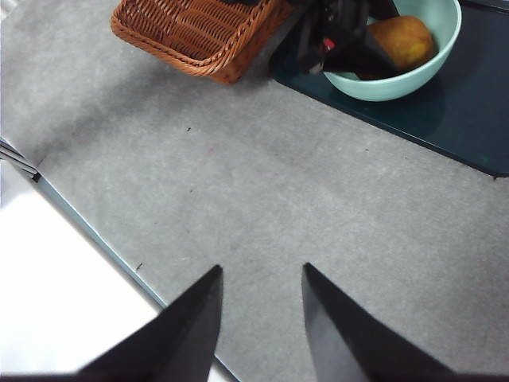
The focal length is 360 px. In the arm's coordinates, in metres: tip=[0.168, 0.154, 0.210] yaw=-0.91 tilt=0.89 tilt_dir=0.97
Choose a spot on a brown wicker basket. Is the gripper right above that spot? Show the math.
Brown wicker basket: pixel (207, 37)
Going straight down, the gripper lands at: (344, 328)
Offset right in the image ≈ -0.128 m
Offset up in the image ≈ 0.334 m
Image right, in the arm's axes = (cos(yaw), sin(yaw)) = (cos(-0.91), sin(-0.91)) = (0.614, -0.790)
Image up, in the arm's axes = (-sin(yaw), cos(yaw)) = (0.790, 0.614)
Move = offset right * image right + offset up * image up = -0.128 * (0.614, -0.790) + 0.334 * (0.790, 0.614) = (0.185, 0.306) m
Goal = tip + move = (0.168, 0.154) + (0.185, 0.306) = (0.353, 0.460) m
Distance to move = sqrt(0.185^2 + 0.306^2) = 0.358 m
Lined up (within 0.02 m)? 0.358 >= 0.02, so no
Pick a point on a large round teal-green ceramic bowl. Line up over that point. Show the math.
Large round teal-green ceramic bowl: pixel (441, 15)
Going straight down, the gripper lands at: (344, 328)
Offset right in the image ≈ 0.113 m
Offset up in the image ≈ 0.243 m
Image right, in the arm's axes = (cos(yaw), sin(yaw)) = (cos(-0.91), sin(-0.91)) = (0.614, -0.790)
Image up, in the arm's axes = (-sin(yaw), cos(yaw)) = (0.790, 0.614)
Move = offset right * image right + offset up * image up = 0.113 * (0.614, -0.790) + 0.243 * (0.790, 0.614) = (0.261, 0.060) m
Goal = tip + move = (0.168, 0.154) + (0.261, 0.060) = (0.429, 0.214) m
Distance to move = sqrt(0.261^2 + 0.060^2) = 0.268 m
Lined up to begin with (within 0.02 m)? 0.268 >= 0.02, so no
